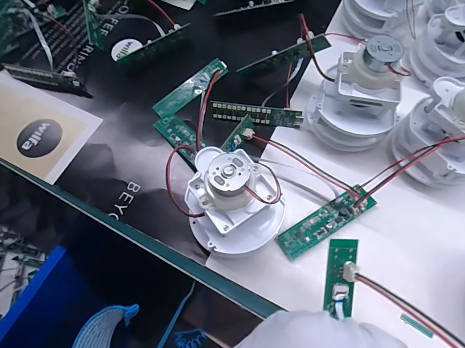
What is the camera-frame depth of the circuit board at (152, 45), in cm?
30.9
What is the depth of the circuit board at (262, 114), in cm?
27.2
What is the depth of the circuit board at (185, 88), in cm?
29.1
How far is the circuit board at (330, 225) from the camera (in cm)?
23.3
